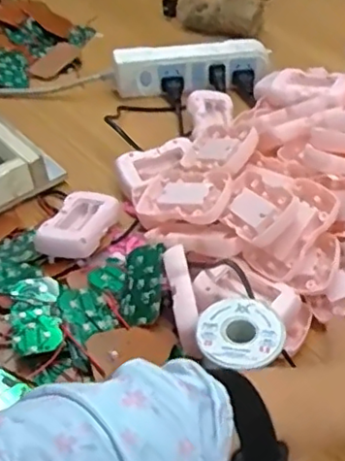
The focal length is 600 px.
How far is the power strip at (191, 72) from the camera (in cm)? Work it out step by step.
Edges: (112, 72), (269, 64)
Physical size: about 19.6 cm
Size in the image = sqrt((269 - 112)^2 + (72 - 64)^2) = 157 px
Distance from the camera = focal length * physical size / size in the image = 600 * 19.6 / 157 = 74.9 cm
